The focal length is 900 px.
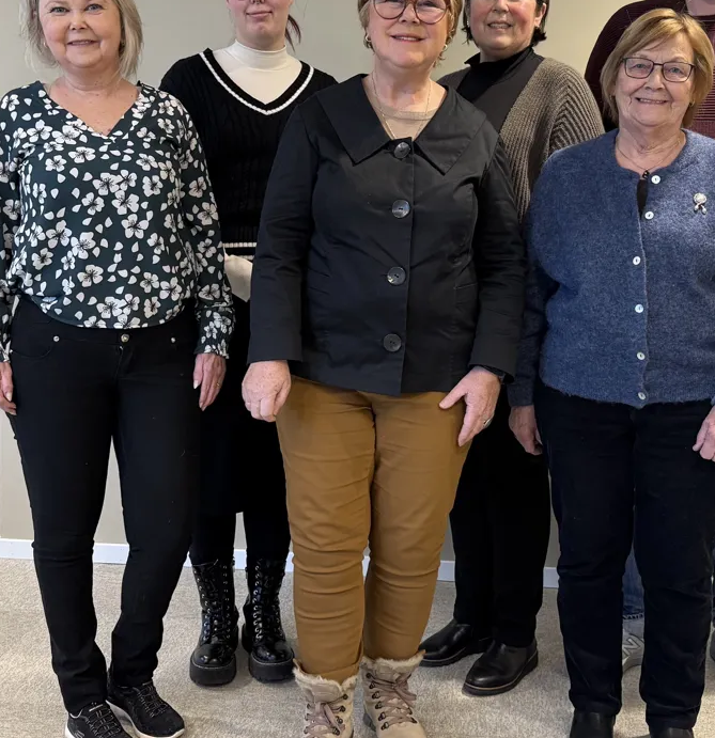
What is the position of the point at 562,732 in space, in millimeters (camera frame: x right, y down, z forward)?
(472, 833, 2100)

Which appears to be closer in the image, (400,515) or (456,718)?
(400,515)

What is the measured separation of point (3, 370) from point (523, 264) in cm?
105

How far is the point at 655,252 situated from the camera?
168 centimetres

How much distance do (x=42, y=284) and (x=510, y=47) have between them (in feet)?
3.75

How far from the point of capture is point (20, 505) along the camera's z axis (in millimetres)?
3100

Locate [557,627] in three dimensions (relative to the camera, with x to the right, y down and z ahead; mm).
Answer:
(582, 750, 2642)

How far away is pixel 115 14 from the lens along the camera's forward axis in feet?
5.93

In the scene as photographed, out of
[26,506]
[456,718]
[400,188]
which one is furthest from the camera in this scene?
[26,506]

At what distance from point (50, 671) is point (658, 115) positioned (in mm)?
1960

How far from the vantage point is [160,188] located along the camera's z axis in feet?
5.88

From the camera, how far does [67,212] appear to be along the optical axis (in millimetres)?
1741

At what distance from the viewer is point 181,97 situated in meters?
2.07

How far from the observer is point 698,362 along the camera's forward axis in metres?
1.72

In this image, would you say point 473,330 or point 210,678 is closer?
point 473,330

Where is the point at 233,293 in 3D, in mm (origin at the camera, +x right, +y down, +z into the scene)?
(-284, -175, 2083)

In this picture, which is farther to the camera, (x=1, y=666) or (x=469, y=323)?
(x=1, y=666)

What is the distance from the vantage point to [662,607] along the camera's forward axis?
184cm

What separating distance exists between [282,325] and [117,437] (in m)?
0.45

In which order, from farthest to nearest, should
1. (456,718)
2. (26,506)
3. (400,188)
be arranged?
(26,506) > (456,718) > (400,188)

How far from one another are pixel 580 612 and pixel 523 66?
3.98 ft

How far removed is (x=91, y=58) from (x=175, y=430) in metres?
0.76

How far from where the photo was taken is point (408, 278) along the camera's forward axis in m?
1.70
